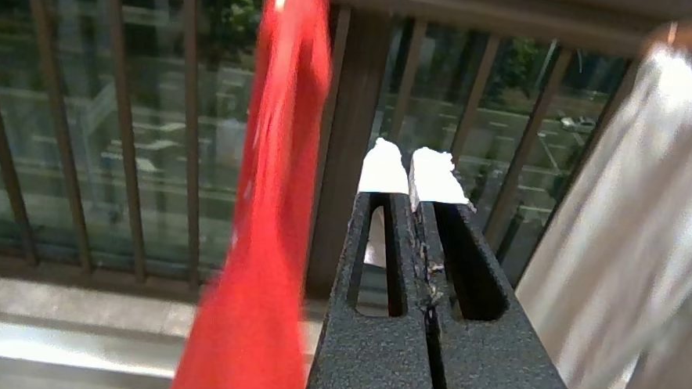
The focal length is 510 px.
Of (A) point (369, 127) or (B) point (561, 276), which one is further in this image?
(A) point (369, 127)

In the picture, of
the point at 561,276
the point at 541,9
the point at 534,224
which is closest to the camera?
the point at 561,276

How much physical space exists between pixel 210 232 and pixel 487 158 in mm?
663

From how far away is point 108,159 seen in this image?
3.726 feet

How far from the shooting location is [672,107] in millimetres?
474

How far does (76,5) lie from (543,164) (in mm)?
955

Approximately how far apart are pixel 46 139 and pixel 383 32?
77.1 cm

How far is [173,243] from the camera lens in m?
1.271

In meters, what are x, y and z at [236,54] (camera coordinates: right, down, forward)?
(-0.206, -0.265, 0.961)

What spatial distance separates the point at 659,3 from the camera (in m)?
0.829

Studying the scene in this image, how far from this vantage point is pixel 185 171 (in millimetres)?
1138

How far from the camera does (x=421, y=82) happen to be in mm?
959

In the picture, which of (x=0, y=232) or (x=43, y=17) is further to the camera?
(x=0, y=232)

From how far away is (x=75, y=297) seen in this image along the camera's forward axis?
4.212ft

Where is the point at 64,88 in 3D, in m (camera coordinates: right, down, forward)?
(-0.569, -0.216, 1.036)

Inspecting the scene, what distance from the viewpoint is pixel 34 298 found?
1.278m

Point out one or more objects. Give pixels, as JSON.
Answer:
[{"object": "garment", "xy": [265, 227]}]

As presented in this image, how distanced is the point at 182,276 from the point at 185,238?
0.107 m
